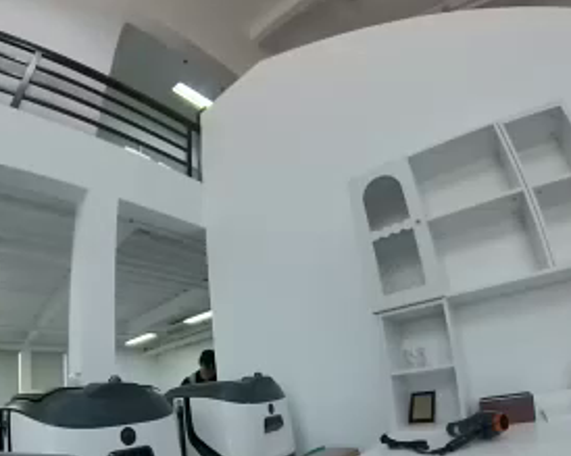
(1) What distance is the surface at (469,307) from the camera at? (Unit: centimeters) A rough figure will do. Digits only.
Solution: 126
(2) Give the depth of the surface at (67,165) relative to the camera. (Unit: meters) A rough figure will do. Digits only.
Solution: 1.95
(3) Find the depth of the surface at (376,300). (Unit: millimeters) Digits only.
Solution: 1265
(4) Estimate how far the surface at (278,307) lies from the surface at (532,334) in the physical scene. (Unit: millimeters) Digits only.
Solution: 1359
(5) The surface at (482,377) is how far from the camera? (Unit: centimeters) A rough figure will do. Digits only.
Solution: 111
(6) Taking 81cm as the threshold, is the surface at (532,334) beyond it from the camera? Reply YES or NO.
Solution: YES
